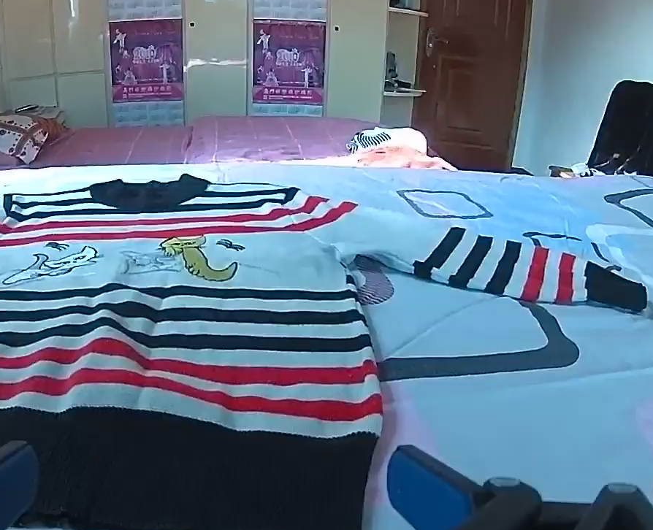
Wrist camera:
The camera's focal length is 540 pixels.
Camera-wise, the spot at pixel [95, 452] or the spot at pixel [303, 333], which is closer? Answer in JSON.
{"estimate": "spot at pixel [95, 452]"}
From where this photo was taken, how far away is the spot at pixel [123, 98] in cm? Roughly is fine. Answer in JSON.
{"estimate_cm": 268}
What's the camera's distance to the spot at pixel [110, 450] in cm? Roughly is fine. Answer in JSON.
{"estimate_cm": 29}
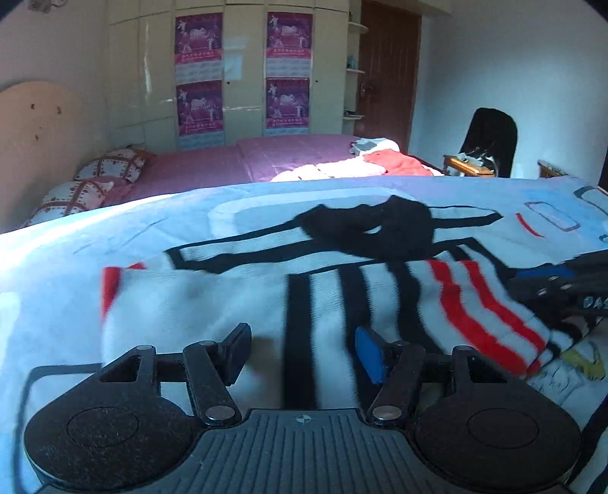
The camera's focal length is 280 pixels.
Camera-wise, the spot at pixel [333, 279] or the spot at pixel [311, 396], which is closer? Answer in JSON.
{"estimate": "spot at pixel [311, 396]"}
From where this photo was taken, how far away is the spot at pixel [312, 350] in cm? Roughly is fine. Answer in JSON.
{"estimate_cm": 14}
What's the camera's distance to the spot at pixel [282, 391] in cm? Roughly is fine. Answer in JSON.
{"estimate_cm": 13}
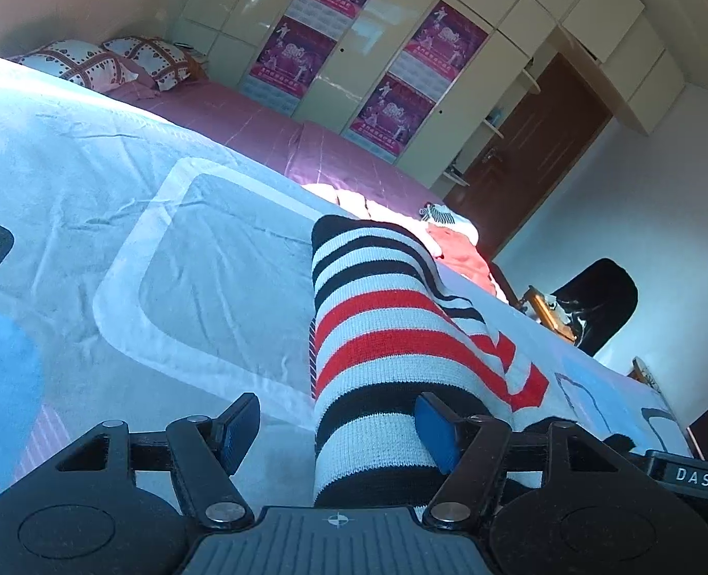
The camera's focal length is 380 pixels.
Camera-wise, the spot at pixel [472, 38] or the spot at pixel [461, 200], which is closer? Answer in JSON.
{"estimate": "spot at pixel [472, 38]"}
From where this photo was taken, how far away is the spot at pixel [272, 352] in cm? Roughly is fine. Answer in JSON.
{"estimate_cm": 23}
What's the camera's distance to the spot at pixel [559, 157] in cm? Roughly is fine. Answer in JSON.
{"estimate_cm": 304}
